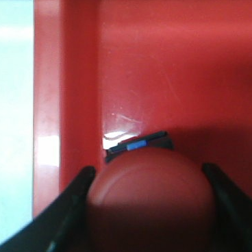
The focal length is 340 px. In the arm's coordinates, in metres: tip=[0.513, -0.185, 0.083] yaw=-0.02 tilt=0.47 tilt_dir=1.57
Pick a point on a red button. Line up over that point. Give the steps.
Red button: pixel (150, 210)
Where the gripper would land: (156, 192)
Error right in the image ≈ -0.001 m
Error up in the image ≈ 0.000 m
Image right, in the arm's axes = (cos(yaw), sin(yaw)) = (cos(-0.02), sin(-0.02)) = (1.000, -0.020)
Image up, in the arm's axes = (-sin(yaw), cos(yaw)) = (0.020, 1.000)
Move = error right × image right + error up × image up = -0.001 × (1.000, -0.020) + 0.000 × (0.020, 1.000) = (-0.001, 0.000) m
New position = tip + move = (0.513, -0.185) + (-0.001, 0.000) = (0.512, -0.185) m
Length of the move = √((-0.001)² + 0.000²) = 0.001 m
Lined up to begin with (within 0.02 m)? 0.001 < 0.02, so yes
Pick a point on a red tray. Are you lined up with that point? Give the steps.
Red tray: pixel (239, 66)
Where the gripper would land: (156, 192)
Error right in the image ≈ 0.045 m
Error up in the image ≈ 0.055 m
Image right, in the arm's axes = (cos(yaw), sin(yaw)) = (cos(-0.02), sin(-0.02)) = (1.000, -0.020)
Image up, in the arm's axes = (-sin(yaw), cos(yaw)) = (0.020, 1.000)
Move = error right × image right + error up × image up = 0.045 × (1.000, -0.020) + 0.055 × (0.020, 1.000) = (0.046, 0.054) m
New position = tip + move = (0.513, -0.185) + (0.046, 0.054) = (0.559, -0.131) m
Length of the move = √(0.046² + 0.054²) = 0.071 m
Lined up (within 0.02 m)? 0.071 ≥ 0.02, so no
